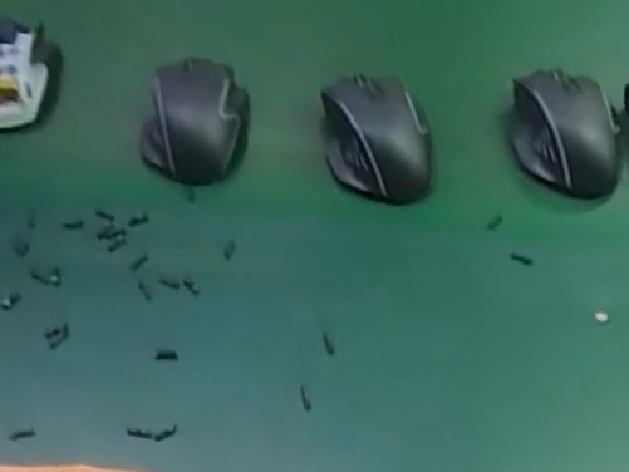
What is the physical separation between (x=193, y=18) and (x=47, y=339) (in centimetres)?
44.5

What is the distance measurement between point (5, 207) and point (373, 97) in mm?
273

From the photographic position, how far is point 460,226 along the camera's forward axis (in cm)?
61.0

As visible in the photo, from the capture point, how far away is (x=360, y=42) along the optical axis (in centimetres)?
88.3

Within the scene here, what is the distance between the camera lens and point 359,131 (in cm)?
64.4

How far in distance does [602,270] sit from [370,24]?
39.0 cm

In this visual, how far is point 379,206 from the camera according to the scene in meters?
0.624

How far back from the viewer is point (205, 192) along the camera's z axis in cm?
63.0

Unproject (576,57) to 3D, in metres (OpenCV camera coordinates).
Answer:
(0.271, -0.185, 0.931)

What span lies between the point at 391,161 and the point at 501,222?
3.49 inches

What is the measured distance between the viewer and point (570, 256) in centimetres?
59.3

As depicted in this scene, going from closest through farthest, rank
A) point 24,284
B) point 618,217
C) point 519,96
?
point 24,284 → point 618,217 → point 519,96

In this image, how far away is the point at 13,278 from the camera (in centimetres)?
56.5

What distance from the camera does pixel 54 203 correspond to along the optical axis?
60.7 centimetres

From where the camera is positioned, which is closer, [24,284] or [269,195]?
[24,284]

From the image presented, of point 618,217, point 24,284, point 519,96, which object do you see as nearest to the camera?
point 24,284

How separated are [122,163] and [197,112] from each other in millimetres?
67

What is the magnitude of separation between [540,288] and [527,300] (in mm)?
13

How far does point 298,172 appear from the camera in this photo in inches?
25.20

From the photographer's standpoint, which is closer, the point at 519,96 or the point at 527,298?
the point at 527,298

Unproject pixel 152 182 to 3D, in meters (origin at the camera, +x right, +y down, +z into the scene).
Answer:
(-0.116, -0.038, 0.637)

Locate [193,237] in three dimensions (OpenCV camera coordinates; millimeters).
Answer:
(-81, 1, 595)

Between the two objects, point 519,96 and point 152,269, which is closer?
point 152,269
